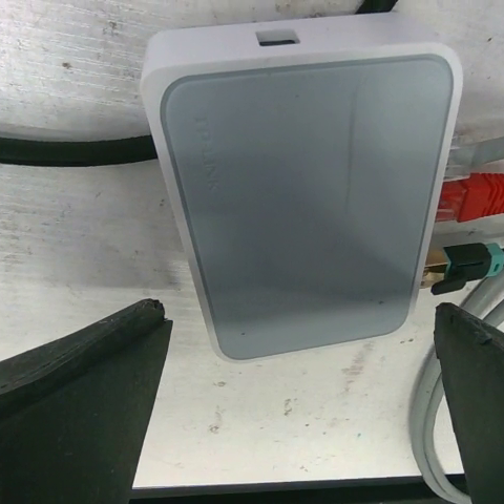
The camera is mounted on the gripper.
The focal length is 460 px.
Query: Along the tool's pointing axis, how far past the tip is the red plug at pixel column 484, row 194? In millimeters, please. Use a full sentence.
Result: In the gripper's forward direction, the gap from the tips to the red plug at pixel column 484, row 194 measures 21 millimeters.
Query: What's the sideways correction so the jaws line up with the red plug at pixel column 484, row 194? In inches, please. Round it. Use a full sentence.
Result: The side-to-side move that centers the gripper on the red plug at pixel column 484, row 194 is 2 inches right.
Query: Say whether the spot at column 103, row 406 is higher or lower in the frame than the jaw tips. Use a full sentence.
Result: The spot at column 103, row 406 is lower in the frame.
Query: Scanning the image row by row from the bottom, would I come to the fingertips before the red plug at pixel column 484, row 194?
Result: Yes.
